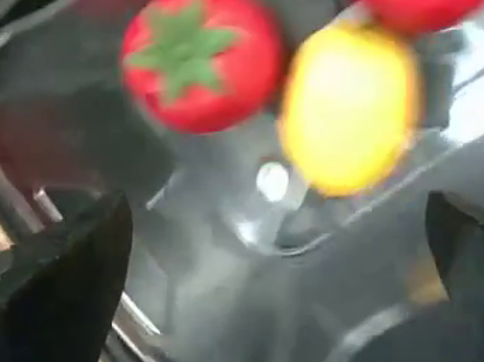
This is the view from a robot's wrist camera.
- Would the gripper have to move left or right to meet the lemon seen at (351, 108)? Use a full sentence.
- To center on the lemon seen at (351, 108), the arm must translate right.
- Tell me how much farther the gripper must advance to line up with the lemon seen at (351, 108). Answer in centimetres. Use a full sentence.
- For the fingertips to be even with the lemon seen at (351, 108), the arm must advance 8.0 cm.
